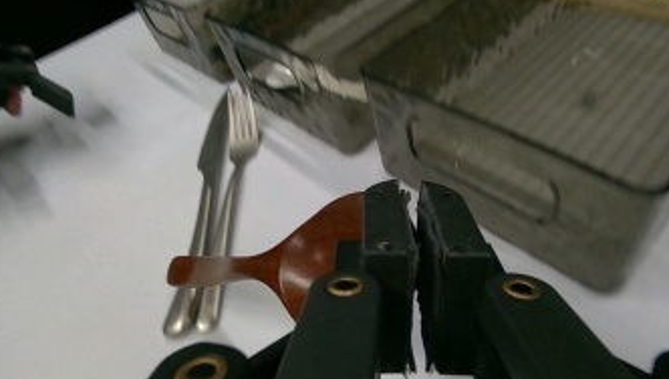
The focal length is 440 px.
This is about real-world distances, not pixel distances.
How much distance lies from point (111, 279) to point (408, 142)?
0.671 feet

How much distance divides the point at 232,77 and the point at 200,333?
25.6cm

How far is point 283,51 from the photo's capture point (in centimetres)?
27.6

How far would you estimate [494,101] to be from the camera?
0.305 metres

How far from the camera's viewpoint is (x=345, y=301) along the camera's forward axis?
0.066 m

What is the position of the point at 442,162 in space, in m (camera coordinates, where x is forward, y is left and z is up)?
(0.229, -0.057, 0.014)

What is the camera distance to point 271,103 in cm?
35.4

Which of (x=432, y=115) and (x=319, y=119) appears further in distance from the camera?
(x=319, y=119)

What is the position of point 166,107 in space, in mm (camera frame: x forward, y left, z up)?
(418, 156, 76)

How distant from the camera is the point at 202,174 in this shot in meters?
0.335

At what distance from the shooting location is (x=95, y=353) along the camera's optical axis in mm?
251

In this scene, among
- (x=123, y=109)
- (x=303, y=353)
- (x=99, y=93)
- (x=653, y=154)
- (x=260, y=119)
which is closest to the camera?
(x=303, y=353)

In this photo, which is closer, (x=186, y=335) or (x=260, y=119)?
(x=186, y=335)

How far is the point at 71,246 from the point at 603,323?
332 millimetres

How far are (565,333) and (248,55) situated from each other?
0.310 metres

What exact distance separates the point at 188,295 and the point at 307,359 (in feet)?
0.726

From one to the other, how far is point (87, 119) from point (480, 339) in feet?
1.522

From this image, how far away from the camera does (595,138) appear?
25.9cm

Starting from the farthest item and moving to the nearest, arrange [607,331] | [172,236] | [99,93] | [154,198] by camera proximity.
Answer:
[99,93] > [154,198] > [172,236] > [607,331]

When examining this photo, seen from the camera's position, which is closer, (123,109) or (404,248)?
(404,248)

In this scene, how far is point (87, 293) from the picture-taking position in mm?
284

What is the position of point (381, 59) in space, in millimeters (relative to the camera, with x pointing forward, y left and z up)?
(243, -27, 73)

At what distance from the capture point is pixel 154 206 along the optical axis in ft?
1.066
